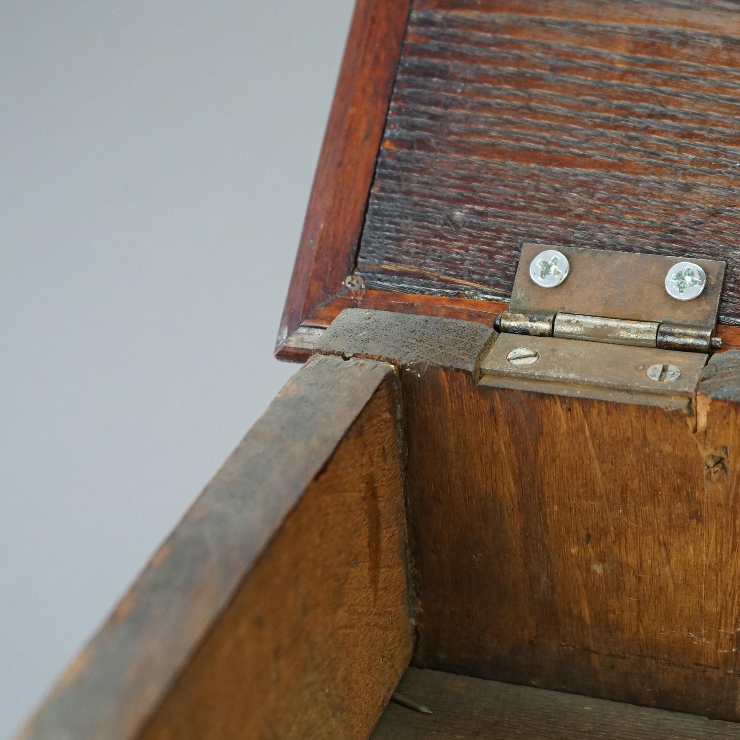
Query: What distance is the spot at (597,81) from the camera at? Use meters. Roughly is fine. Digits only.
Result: 0.28
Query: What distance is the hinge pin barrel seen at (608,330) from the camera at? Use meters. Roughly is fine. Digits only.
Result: 0.26
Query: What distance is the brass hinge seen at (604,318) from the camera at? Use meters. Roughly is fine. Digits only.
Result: 0.27
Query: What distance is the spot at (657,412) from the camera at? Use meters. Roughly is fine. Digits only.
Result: 0.25
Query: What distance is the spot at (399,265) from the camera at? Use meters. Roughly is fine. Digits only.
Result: 0.28
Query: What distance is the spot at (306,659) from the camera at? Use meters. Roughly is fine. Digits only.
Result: 0.24
